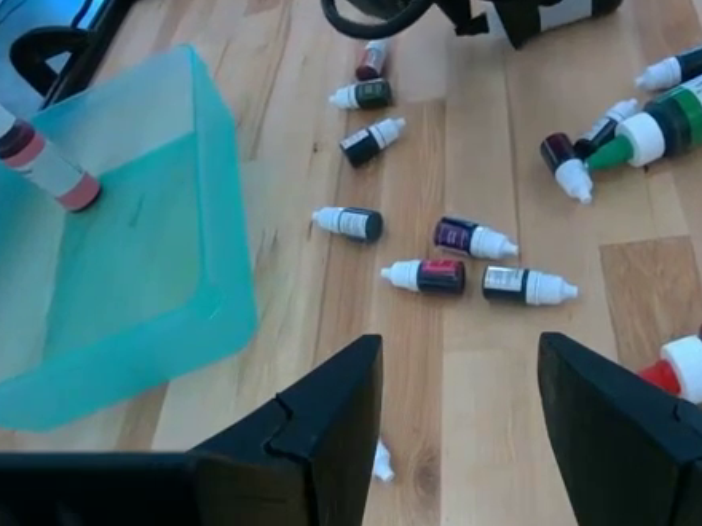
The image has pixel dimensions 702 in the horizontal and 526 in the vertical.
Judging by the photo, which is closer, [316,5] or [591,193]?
[591,193]

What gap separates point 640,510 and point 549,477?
0.179 metres

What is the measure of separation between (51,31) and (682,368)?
2.236 feet

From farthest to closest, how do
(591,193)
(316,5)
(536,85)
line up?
(316,5), (536,85), (591,193)

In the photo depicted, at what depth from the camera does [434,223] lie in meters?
0.321

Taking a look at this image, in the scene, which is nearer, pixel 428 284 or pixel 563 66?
pixel 428 284

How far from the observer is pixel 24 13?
3.155m

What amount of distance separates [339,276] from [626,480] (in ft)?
0.876

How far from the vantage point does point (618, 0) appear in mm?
342

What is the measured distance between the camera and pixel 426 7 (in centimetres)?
29.3

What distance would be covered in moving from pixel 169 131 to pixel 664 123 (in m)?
0.386

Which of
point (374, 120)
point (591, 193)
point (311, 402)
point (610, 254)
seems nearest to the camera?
point (311, 402)

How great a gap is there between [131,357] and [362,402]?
0.251 metres

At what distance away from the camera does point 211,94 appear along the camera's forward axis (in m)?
0.416

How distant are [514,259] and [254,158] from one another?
23.1cm

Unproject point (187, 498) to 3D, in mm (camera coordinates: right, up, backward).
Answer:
(-11, -16, -36)

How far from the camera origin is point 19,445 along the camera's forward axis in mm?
357

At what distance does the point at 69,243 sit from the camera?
1.485ft

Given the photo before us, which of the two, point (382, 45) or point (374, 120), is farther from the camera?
point (382, 45)

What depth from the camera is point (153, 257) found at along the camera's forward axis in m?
0.404

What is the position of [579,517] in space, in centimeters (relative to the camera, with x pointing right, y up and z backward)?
(3.8, -4.3, -8.2)

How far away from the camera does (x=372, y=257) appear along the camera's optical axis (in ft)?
1.070

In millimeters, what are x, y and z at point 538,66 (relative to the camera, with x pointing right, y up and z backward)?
(135, 142, -359)
